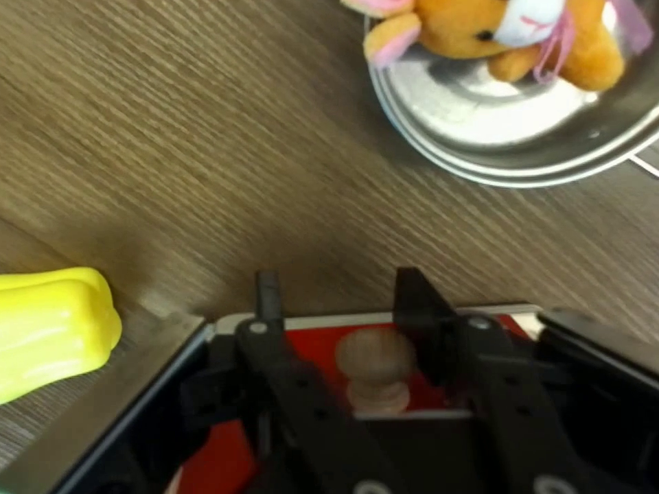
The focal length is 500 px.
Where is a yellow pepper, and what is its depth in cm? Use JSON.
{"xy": [29, 336], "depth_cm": 18.4}
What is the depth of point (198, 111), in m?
0.190
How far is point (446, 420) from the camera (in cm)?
9.5
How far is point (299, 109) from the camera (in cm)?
18.6
